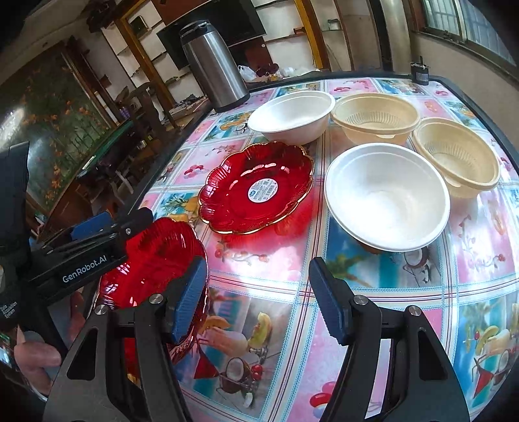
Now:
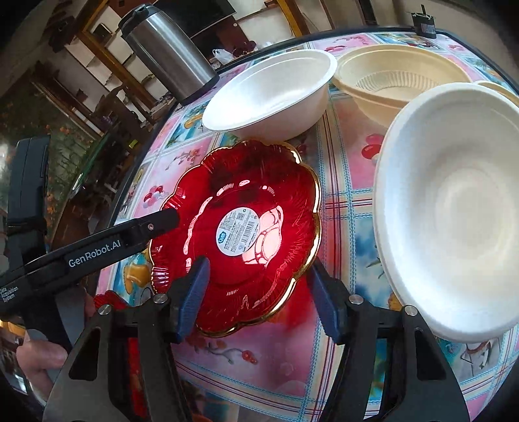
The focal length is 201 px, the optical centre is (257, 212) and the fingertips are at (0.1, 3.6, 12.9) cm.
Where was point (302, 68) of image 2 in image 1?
[314, 103]
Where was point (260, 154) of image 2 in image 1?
[282, 150]
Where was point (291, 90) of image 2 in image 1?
[305, 115]
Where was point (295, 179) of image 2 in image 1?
[301, 165]
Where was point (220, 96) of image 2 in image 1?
[259, 112]
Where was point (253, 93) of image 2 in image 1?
[281, 113]
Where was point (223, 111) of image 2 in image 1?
[261, 121]
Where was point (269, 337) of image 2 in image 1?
[277, 244]
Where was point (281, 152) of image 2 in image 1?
[295, 149]
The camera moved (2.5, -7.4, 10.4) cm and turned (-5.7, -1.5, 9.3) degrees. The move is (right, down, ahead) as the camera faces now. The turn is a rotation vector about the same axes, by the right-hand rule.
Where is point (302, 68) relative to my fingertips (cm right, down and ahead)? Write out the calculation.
Match in image 1: (314, 103)
Lens distortion: too large to triangulate
Depth by eye: about 18.7 cm
Right of the camera: about 5.4 cm
Down from the camera: about -16.9 cm
Offset = (right, down, depth) - fingertips = (5.4, -16.9, 18.7) - (0.1, 3.6, 12.9) = (5.3, -20.5, 5.8) cm
Would the fingertips close on that exact spot? no
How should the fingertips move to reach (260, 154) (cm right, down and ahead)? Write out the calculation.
Match in image 1: (282, 150)
Lens distortion: too large to triangulate
Depth by eye: about 16.7 cm
Right of the camera = (x - centre x) * depth / focal length = (260 - 257) * 16.7 / 201 = 0.2 cm
Down from the camera = (y - centre y) * depth / focal length = (154 - 212) * 16.7 / 201 = -4.8 cm
Offset = (right, down, depth) - fingertips = (0.2, -4.8, 16.7) - (0.1, 3.6, 12.9) = (0.1, -8.4, 3.8) cm
Would the fingertips close on that exact spot? no
